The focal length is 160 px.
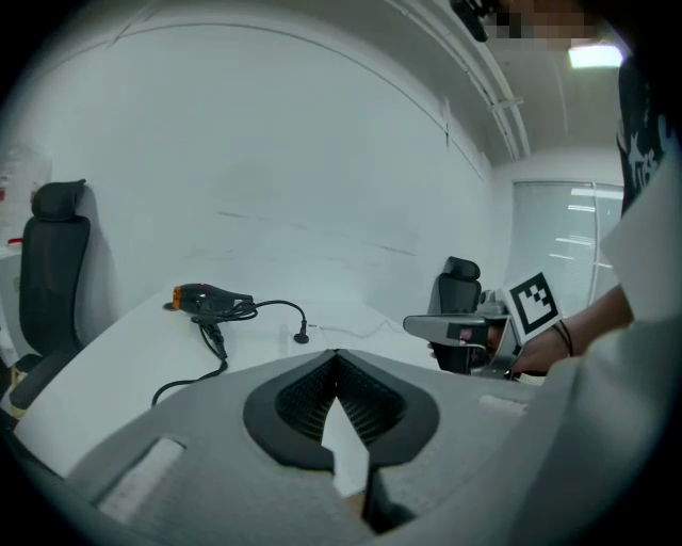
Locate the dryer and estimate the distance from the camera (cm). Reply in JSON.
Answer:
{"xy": [204, 300], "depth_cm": 34.5}

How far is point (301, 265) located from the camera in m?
0.636

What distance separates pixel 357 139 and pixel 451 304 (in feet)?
4.224

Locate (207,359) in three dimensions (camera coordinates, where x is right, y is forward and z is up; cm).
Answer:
(-25.4, 23.2, -17.1)

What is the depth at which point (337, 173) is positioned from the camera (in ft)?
2.079

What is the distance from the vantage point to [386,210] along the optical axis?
0.790m

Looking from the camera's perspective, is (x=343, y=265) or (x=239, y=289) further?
(x=343, y=265)

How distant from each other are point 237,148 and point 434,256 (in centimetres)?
127.4

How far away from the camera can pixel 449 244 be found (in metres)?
1.158

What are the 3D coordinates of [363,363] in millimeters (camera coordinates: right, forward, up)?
(13, 83, -52)

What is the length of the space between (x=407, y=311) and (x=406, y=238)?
492 mm

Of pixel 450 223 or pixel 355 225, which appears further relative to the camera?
pixel 450 223

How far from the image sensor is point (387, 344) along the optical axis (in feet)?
1.468

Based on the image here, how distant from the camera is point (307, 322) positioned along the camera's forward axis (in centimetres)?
49.5

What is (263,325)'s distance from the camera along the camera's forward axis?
416 mm

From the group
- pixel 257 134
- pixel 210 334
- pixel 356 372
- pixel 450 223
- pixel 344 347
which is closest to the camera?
pixel 356 372

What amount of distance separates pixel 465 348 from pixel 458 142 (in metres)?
1.892

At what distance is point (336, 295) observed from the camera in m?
0.736
